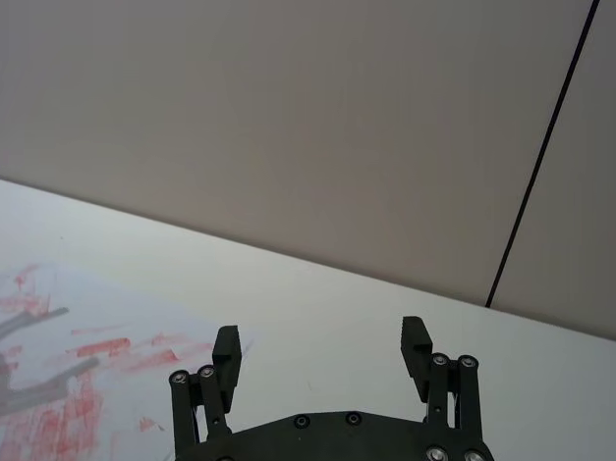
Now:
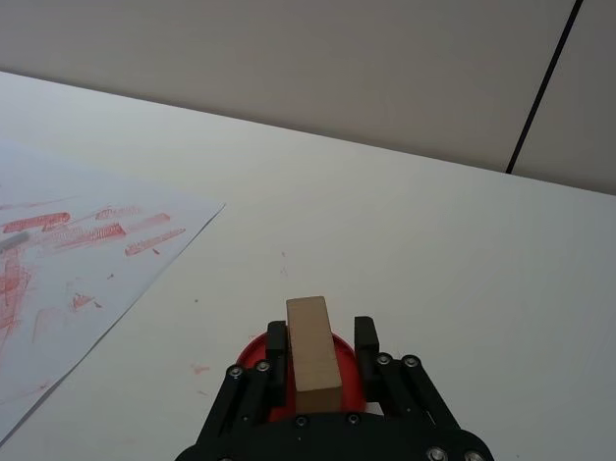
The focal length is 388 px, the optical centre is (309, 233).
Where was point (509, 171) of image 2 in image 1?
[488, 304]
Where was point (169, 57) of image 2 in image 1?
[209, 198]
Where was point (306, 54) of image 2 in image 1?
[323, 207]
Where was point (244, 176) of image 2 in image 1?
[271, 306]
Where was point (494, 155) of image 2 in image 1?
[476, 291]
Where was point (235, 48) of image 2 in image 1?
[265, 198]
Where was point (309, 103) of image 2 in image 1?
[324, 242]
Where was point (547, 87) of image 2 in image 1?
[512, 246]
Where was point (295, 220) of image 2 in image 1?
[315, 349]
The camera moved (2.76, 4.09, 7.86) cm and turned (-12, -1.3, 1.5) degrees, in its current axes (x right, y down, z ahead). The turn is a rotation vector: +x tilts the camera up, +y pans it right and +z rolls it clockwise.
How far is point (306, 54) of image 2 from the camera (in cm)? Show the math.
In image 1: (323, 207)
Lens distortion: small
With the camera's turn undone = (323, 207) rotated by (12, 1.3, -1.5) degrees = (331, 122)
Parallax in y = 122 − 54 = 68 px
Pixels from centre = 122 − 233 = -111 px
Depth = (focal length × move down − pixels from centre × move ahead) / parallax = (388 × 4.09 − (-111) × 7.86) / 68 = (1586.92 − (-872.46)) / 68 = 2459.38 / 68 = 36.2 cm
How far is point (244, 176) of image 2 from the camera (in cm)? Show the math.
In image 1: (271, 306)
Lens distortion: small
With the camera's turn undone = (271, 306) rotated by (12, 1.3, -1.5) degrees = (281, 225)
Parallax in y = 225 − 176 = 49 px
Pixels from centre = 225 − 233 = -8 px
Depth = (focal length × move down − pixels from centre × move ahead) / parallax = (388 × 4.09 − (-8) × 7.86) / 49 = (1586.92 − (-62.88)) / 49 = 1649.8 / 49 = 33.7 cm
